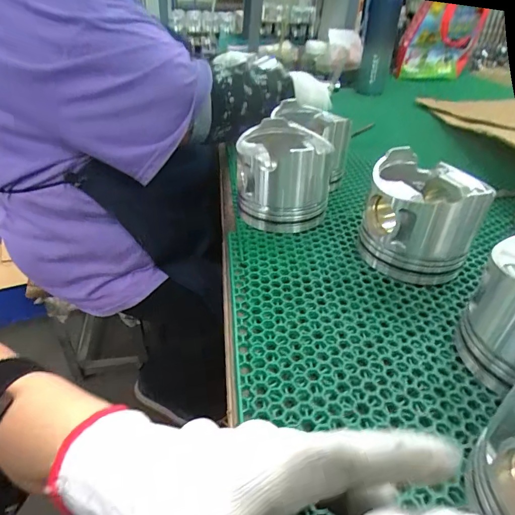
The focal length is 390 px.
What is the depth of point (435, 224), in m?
0.360
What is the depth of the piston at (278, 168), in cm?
47.8
